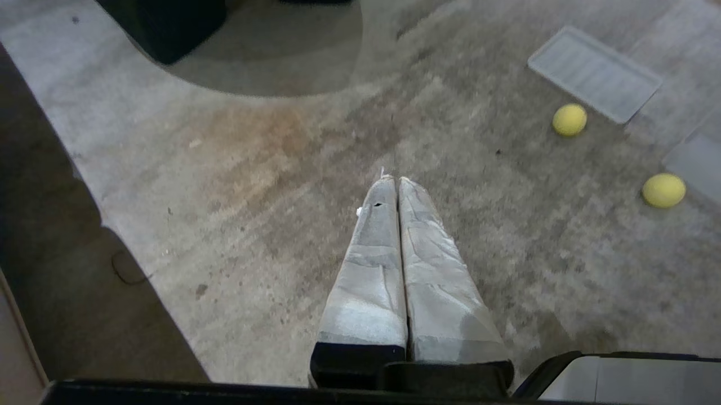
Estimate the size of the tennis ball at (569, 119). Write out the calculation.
True size ≈ 6.8 cm
Endpoints: (569, 104), (569, 136)
Apparent size = 136 - 104 = 32 px
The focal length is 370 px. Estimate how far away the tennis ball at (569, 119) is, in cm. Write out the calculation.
Distance = focal length * true size / apparent size = 370 * 6.8 / 32 = 78.6 cm
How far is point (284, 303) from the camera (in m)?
0.690
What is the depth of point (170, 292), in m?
0.708
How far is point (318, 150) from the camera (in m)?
0.823
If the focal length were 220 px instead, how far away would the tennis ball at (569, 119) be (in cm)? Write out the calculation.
Distance = focal length * true size / apparent size = 220 * 6.8 / 32 = 46.8 cm
